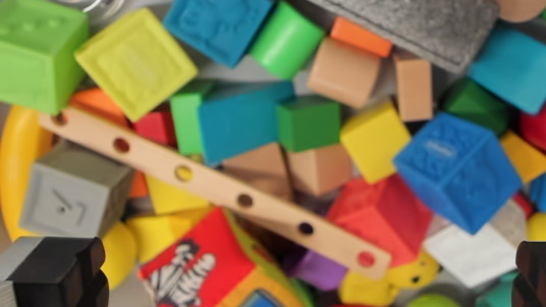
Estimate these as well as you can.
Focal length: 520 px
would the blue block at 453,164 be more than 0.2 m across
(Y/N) N.
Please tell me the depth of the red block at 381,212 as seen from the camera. The red block at 381,212 sits 0.37 m from the camera.
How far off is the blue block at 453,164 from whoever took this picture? The camera sees the blue block at 453,164 at a depth of 0.34 m.
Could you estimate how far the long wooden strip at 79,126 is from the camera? The estimated depth of the long wooden strip at 79,126 from the camera is 0.39 m.
